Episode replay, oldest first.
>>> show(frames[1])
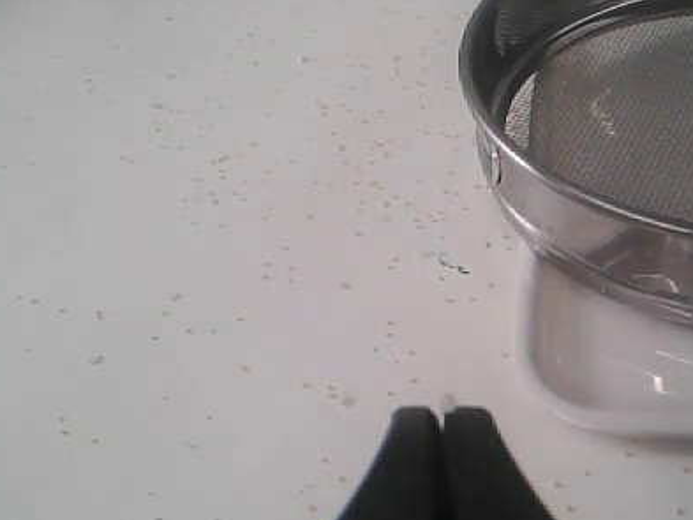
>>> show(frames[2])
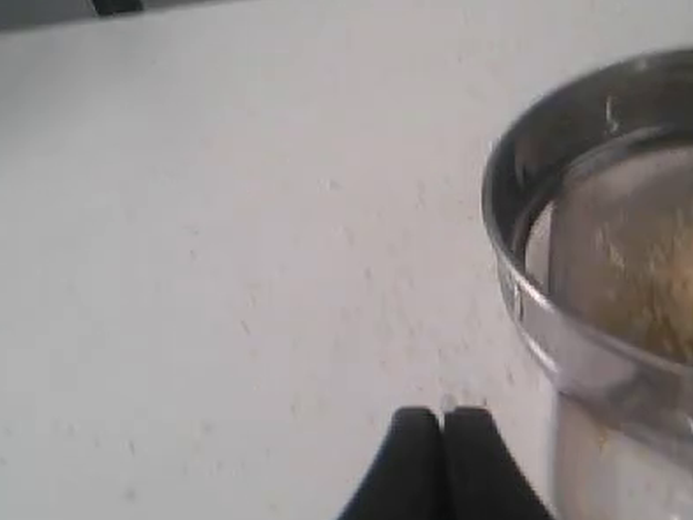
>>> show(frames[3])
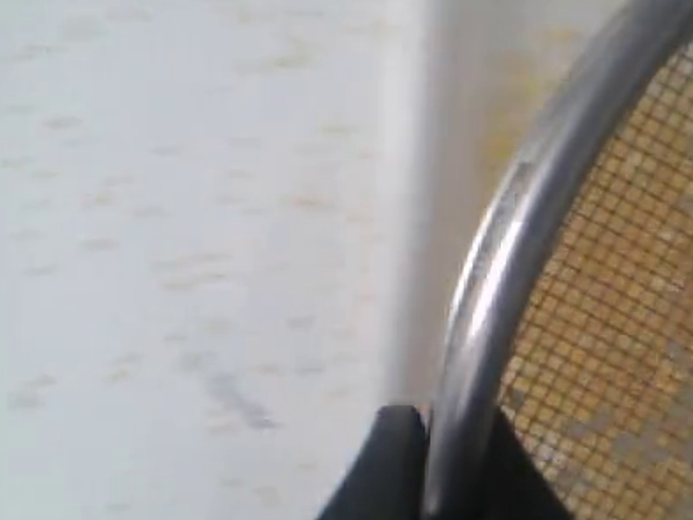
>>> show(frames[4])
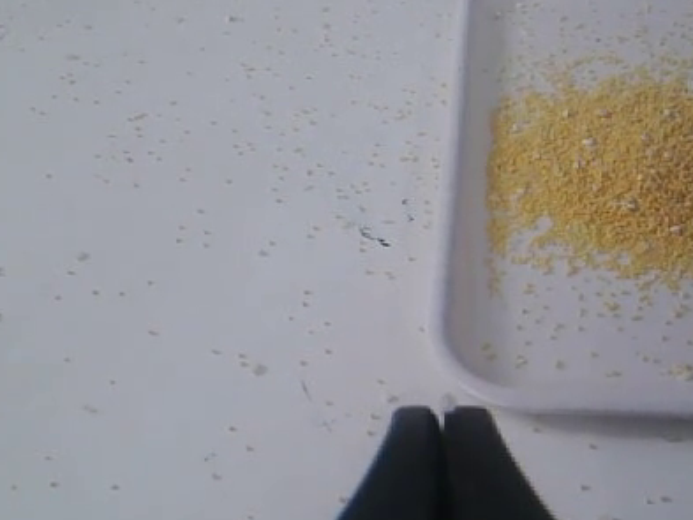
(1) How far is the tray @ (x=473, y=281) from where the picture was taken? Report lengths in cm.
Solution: approx. 29.9 cm
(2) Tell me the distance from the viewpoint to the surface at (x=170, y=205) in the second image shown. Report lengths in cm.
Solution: approx. 49.6 cm
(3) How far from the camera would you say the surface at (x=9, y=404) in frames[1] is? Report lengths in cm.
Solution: approx. 32.6 cm
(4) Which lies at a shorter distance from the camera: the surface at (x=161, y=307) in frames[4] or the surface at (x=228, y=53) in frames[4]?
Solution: the surface at (x=161, y=307) in frames[4]
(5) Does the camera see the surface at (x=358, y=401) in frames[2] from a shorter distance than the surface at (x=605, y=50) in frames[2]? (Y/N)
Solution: Y
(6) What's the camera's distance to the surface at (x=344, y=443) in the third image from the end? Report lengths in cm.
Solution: approx. 33.3 cm
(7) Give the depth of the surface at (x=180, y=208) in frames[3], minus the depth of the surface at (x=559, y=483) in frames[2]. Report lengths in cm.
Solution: -11.2 cm
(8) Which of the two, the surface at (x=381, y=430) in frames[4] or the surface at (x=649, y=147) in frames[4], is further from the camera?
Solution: the surface at (x=649, y=147) in frames[4]
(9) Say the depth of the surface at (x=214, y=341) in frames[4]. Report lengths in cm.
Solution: approx. 29.9 cm
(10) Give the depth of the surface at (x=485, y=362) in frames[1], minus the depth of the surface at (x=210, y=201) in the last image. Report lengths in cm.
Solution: -5.8 cm
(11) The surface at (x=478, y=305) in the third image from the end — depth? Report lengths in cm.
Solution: approx. 37.4 cm
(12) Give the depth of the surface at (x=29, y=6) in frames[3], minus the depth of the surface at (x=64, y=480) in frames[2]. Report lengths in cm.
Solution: -17.8 cm
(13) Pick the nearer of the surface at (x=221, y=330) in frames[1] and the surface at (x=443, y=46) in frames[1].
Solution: the surface at (x=221, y=330) in frames[1]
